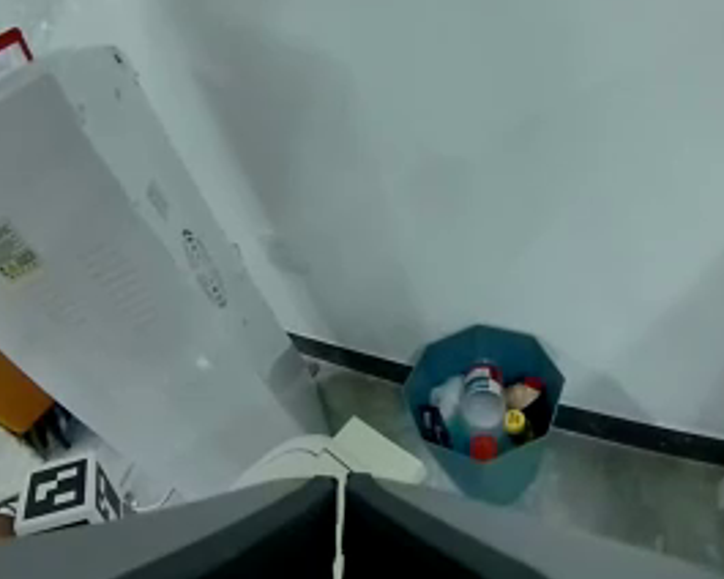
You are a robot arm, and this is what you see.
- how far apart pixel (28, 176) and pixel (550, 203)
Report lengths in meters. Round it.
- It comes to 0.55 m.
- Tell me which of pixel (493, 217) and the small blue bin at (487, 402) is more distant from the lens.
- The small blue bin at (487, 402), I'd say.
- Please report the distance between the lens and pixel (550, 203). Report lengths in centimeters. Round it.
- Looks like 44 cm.
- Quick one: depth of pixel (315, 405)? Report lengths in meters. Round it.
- 0.92 m or so.
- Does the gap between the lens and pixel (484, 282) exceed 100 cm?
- nope
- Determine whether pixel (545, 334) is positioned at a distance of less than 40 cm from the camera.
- nope
